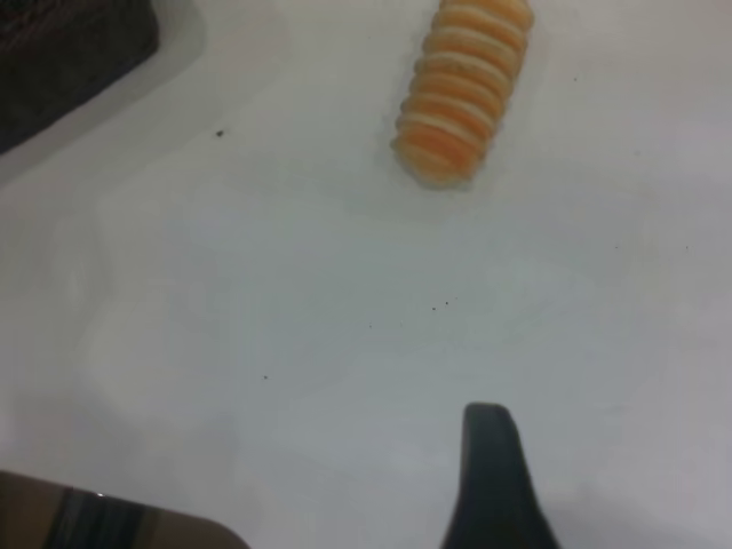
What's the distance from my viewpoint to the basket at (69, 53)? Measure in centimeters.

45.0 centimeters.

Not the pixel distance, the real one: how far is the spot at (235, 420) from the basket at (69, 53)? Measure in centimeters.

25.7 centimeters.

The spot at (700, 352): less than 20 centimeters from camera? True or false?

False.

